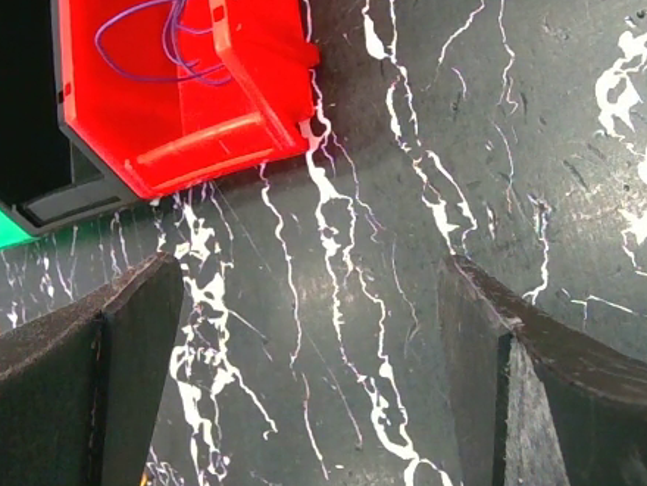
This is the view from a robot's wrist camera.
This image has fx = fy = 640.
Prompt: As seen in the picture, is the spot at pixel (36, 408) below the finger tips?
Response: Yes

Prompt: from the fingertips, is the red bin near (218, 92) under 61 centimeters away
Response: Yes

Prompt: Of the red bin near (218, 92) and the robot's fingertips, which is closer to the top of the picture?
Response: The red bin near (218, 92)

